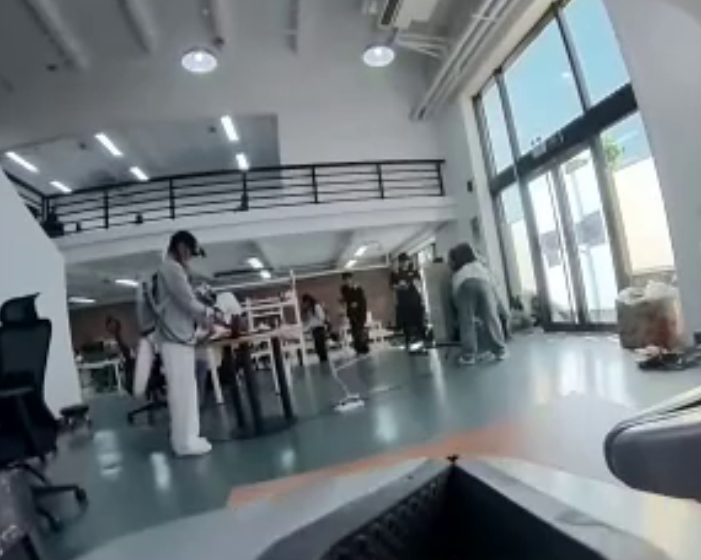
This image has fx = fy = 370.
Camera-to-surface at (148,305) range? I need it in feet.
8.5 feet
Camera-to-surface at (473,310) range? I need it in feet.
13.3 feet
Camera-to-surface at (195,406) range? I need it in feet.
8.6 feet
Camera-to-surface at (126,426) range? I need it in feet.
11.9 feet
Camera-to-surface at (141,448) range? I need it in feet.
9.4 feet
